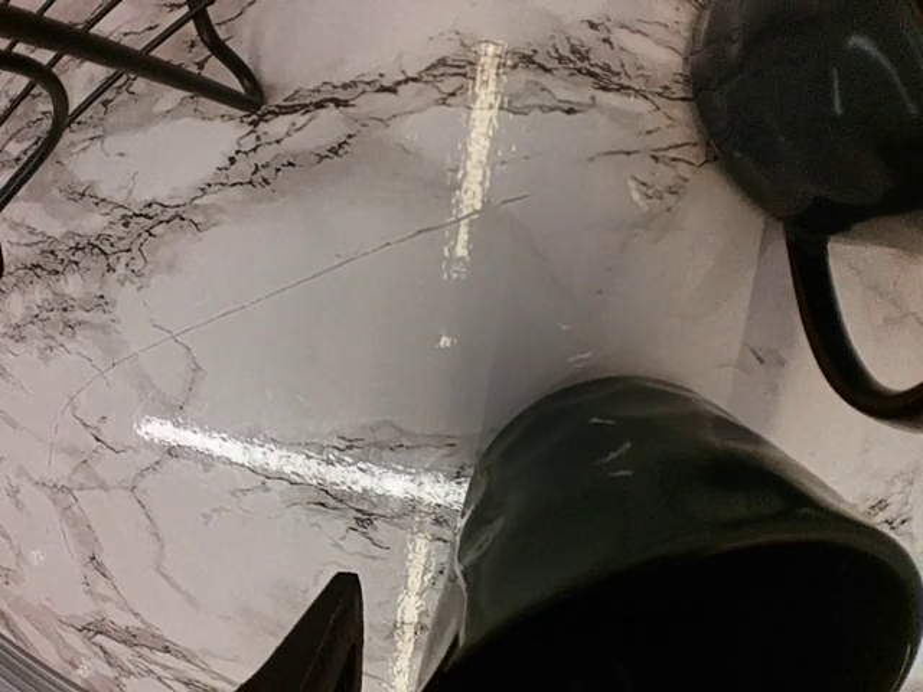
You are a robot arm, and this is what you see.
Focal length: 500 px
From fingertips to the dark mug at pixel (809, 85), what's the distance in millimetres? Return JSON.
Answer:
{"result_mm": 118}
